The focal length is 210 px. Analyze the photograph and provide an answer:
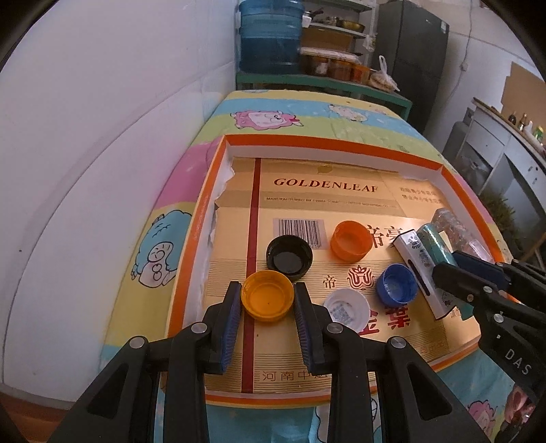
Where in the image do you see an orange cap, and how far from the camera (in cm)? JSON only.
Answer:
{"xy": [351, 240], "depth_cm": 15.2}

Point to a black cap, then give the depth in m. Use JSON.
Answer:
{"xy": [289, 259], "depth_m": 0.142}

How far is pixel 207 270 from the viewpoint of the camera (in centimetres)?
13.8

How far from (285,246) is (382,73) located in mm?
1044

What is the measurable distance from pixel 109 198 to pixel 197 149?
0.531 feet

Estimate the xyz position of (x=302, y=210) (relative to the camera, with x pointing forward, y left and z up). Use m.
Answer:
(0.176, -0.028, 0.020)

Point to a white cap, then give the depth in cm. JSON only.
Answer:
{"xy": [347, 309], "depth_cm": 11.7}

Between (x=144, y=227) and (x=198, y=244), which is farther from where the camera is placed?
(x=144, y=227)

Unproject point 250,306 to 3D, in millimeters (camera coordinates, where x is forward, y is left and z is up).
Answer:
(118, 10, -43)

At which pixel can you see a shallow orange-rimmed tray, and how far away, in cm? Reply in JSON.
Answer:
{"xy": [341, 146], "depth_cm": 21.5}

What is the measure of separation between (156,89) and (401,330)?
31.4 cm

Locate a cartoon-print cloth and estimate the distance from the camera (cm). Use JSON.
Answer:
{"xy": [273, 112], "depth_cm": 35.3}

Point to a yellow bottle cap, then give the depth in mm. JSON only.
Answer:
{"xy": [267, 295], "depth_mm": 123}

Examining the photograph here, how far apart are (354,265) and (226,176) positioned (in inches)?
5.74

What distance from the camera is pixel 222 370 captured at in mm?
66

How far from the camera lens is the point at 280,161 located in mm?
229

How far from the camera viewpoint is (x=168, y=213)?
17.7 cm

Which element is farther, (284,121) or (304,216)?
(284,121)

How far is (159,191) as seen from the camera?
0.677ft

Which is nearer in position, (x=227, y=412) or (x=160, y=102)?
(x=227, y=412)

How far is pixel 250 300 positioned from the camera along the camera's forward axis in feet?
0.398

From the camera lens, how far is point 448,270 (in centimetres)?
10.2

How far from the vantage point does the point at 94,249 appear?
108 millimetres
